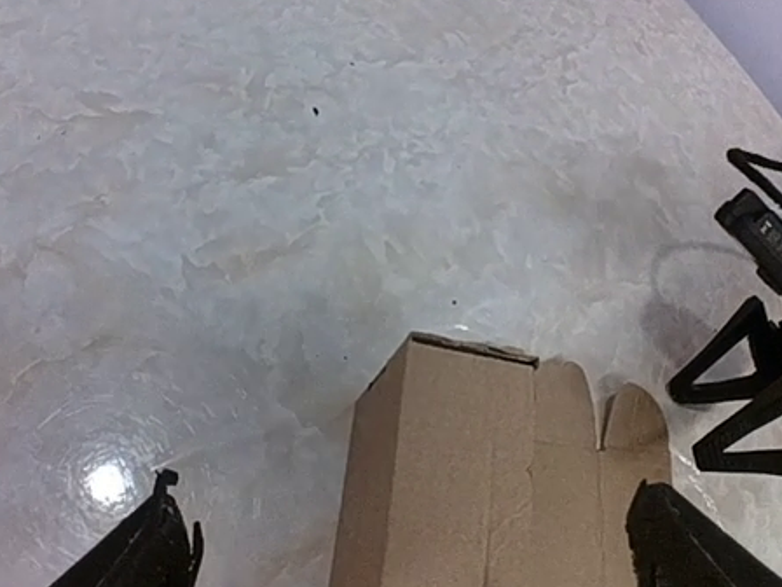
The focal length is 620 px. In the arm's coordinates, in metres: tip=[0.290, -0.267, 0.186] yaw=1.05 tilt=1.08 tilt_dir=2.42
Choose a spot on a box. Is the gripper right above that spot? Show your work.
Box: at (487, 502)
Going straight down, the gripper lands at: (267, 559)
Error right in the image ≈ 0.060 m
Error up in the image ≈ 0.017 m
Image right, in the arm's axes = (cos(yaw), sin(yaw)) = (cos(1.05), sin(1.05)) = (0.498, 0.867)
Image up, in the arm's axes = (-sin(yaw), cos(yaw)) = (-0.867, 0.498)
Move = error right · image right + error up · image up = 0.060 · (0.498, 0.867) + 0.017 · (-0.867, 0.498) = (0.015, 0.060) m
Goal = tip + move = (0.290, -0.267) + (0.015, 0.060) = (0.305, -0.207) m
Distance to move = √(0.015² + 0.060²) = 0.062 m
Lined up (within 0.02 m)? 0.062 ≥ 0.02, so no
